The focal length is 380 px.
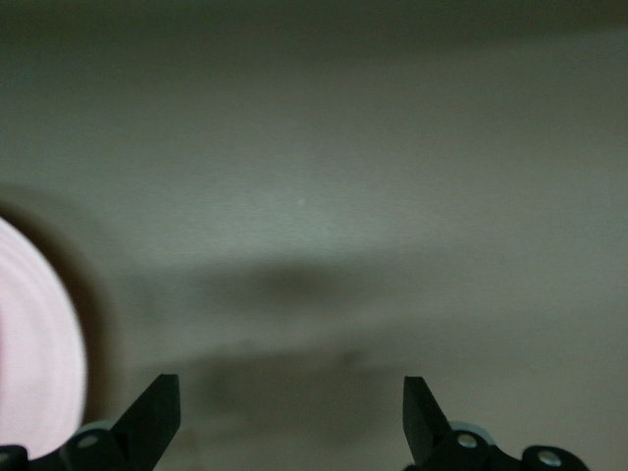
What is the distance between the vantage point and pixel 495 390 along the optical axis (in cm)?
22.4

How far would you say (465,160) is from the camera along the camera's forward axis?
0.754ft

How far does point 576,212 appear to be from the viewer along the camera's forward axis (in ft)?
0.764

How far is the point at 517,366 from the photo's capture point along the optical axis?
0.225 metres

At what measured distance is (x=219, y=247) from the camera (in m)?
0.217

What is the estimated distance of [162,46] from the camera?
8.72 inches

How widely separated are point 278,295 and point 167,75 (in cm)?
14.4

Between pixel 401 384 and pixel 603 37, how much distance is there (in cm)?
25.1

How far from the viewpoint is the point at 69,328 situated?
0.617 feet

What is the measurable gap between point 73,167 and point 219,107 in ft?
0.292

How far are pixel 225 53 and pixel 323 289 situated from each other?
0.151m

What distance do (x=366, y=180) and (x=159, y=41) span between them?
14.6 centimetres

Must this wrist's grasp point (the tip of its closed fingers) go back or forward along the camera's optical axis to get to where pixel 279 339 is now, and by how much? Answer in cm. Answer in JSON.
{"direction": "forward", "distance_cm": 5.3}

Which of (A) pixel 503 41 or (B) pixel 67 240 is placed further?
(A) pixel 503 41

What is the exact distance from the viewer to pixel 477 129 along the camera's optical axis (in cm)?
23.1

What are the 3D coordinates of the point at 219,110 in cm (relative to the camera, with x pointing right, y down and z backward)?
(-5.7, -7.6, -22.2)

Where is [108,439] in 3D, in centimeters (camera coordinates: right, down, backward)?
(-5.8, 5.5, -10.5)

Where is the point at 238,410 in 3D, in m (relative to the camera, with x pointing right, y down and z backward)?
(-0.044, 0.097, -0.214)

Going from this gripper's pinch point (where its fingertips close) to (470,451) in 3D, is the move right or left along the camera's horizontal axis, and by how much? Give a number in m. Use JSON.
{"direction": "right", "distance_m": 0.051}

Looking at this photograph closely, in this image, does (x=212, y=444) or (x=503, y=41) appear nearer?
(x=212, y=444)

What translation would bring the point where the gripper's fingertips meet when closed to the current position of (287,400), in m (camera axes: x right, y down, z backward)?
(-0.007, 0.030, -0.052)

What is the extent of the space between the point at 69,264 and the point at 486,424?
0.840 feet

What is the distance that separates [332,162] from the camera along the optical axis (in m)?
0.225

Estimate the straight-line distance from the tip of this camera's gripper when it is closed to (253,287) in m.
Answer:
0.069
